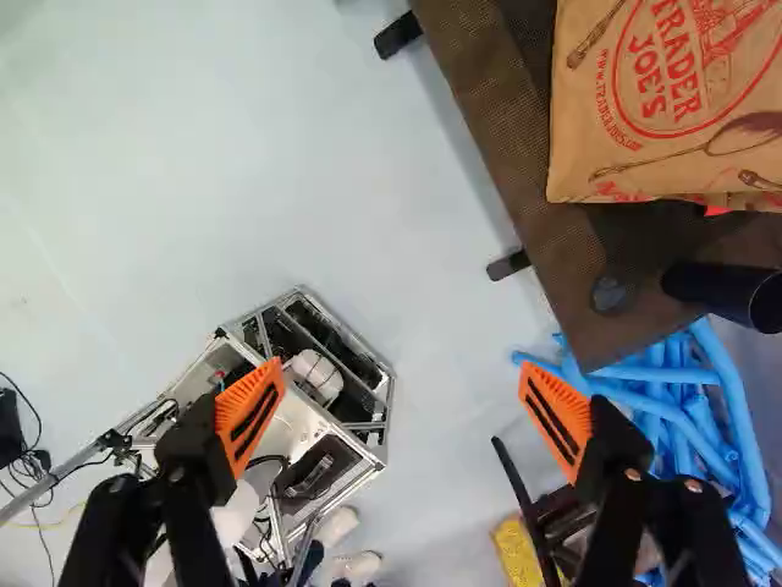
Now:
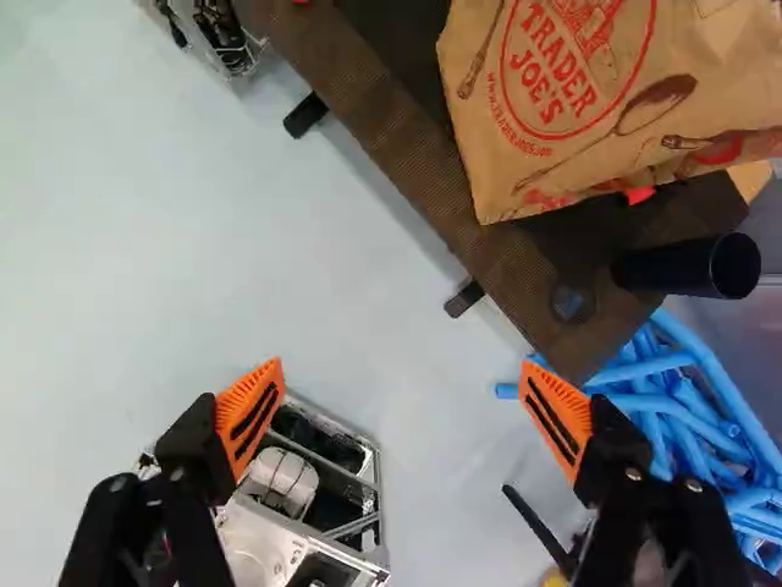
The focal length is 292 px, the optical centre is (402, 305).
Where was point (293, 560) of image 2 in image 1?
[316, 435]
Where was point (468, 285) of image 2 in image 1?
[517, 253]
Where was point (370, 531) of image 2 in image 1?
[376, 433]
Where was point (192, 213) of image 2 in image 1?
[271, 123]
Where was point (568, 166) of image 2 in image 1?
[650, 169]
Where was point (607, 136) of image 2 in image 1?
[697, 150]
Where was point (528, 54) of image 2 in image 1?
[649, 40]
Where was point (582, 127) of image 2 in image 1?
[677, 133]
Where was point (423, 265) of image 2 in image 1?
[477, 223]
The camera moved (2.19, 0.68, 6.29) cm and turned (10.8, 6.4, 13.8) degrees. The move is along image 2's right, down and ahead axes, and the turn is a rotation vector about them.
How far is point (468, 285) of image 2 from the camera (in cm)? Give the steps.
Match in image 1: (517, 253)
Lens distortion: small
Corrected for the turn = (517, 253) rotated by (-10.8, -6.4, -13.8) degrees = (471, 288)
Disparity in x = 471 − 468 = 3 px, too small to triangulate
Depth ≈ 112.4 cm
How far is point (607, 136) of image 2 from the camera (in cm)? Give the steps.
Match in image 1: (697, 150)
Lens distortion: too large to triangulate
Depth ≈ 29.5 cm
